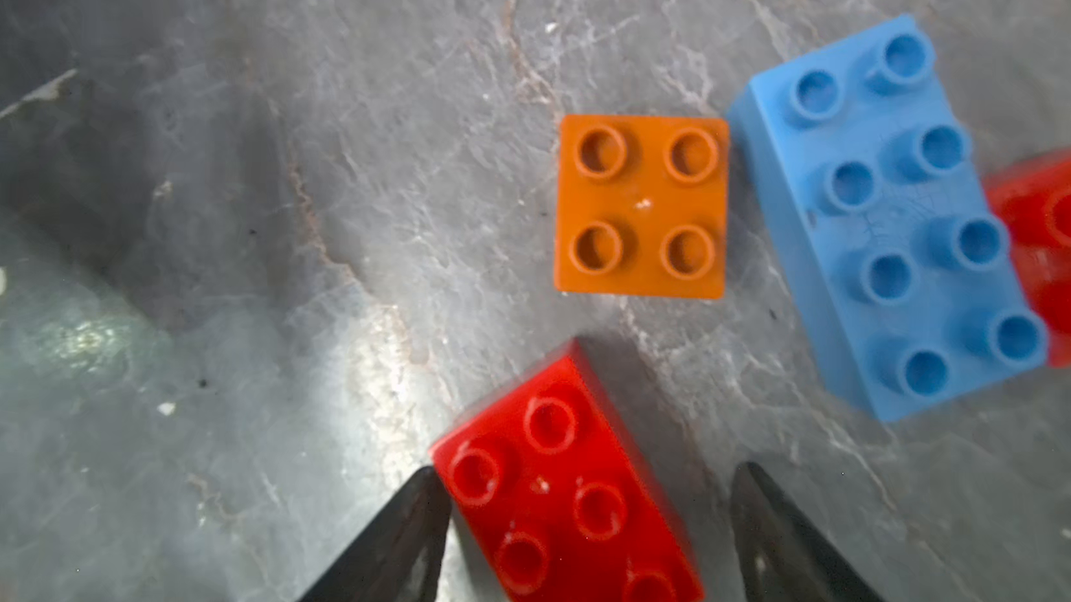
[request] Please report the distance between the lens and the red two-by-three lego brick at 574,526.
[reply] 82 millimeters.
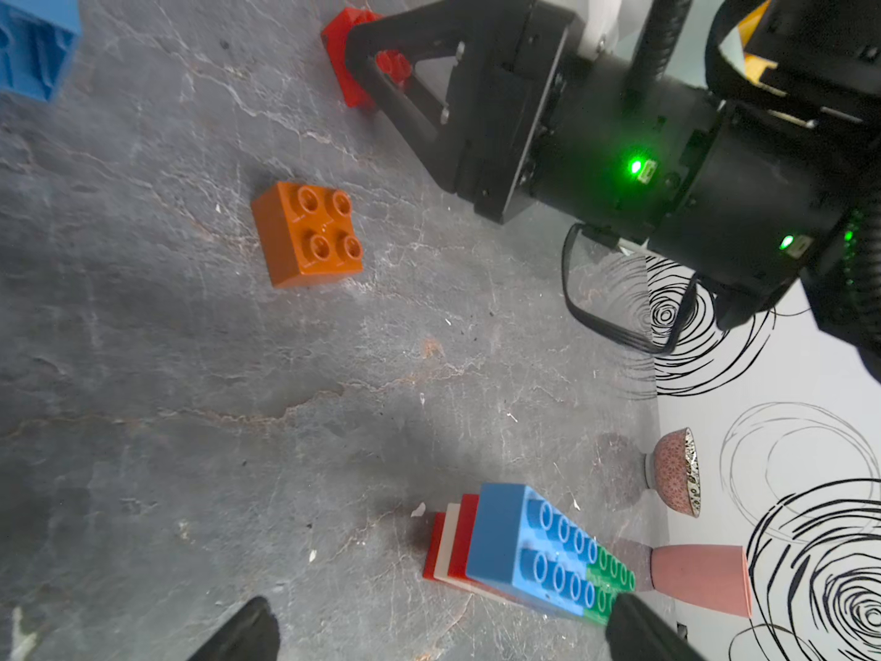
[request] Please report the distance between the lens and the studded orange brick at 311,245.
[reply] 150 millimeters.
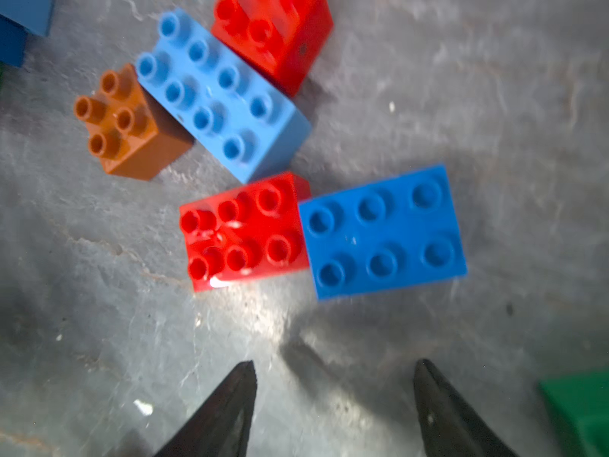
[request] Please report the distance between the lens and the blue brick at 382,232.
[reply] 82 millimeters.
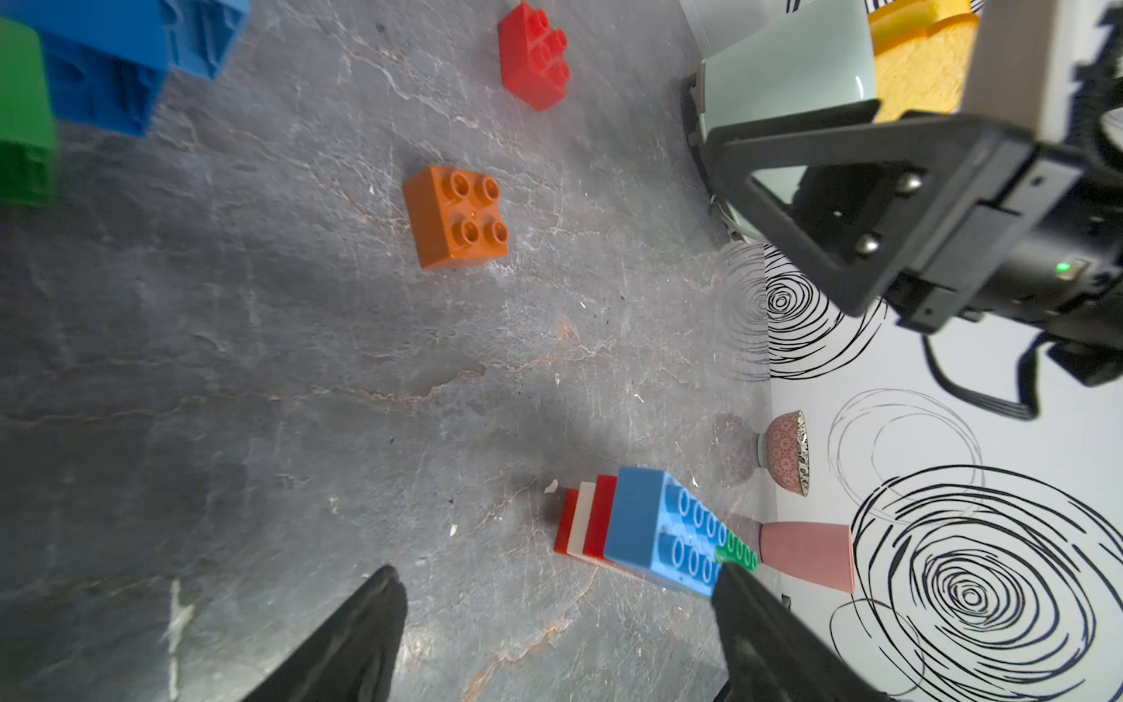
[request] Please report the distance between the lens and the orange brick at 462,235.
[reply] 145 millimeters.
